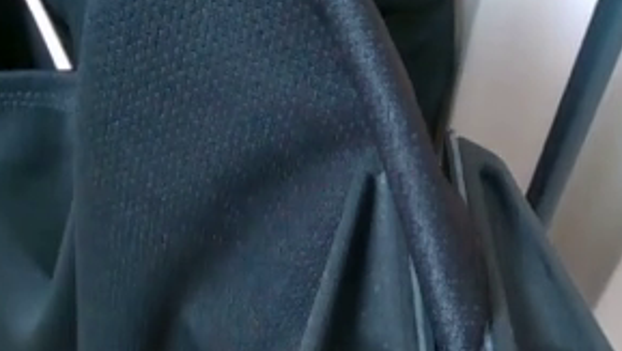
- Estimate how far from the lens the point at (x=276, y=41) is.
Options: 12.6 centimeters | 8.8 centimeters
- 12.6 centimeters
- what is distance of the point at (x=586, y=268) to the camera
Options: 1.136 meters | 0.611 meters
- 0.611 meters
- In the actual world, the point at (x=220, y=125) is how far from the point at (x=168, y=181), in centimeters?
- 1.8 centimeters
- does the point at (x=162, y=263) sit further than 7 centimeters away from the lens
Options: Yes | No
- Yes
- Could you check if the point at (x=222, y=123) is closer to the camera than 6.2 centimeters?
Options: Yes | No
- No
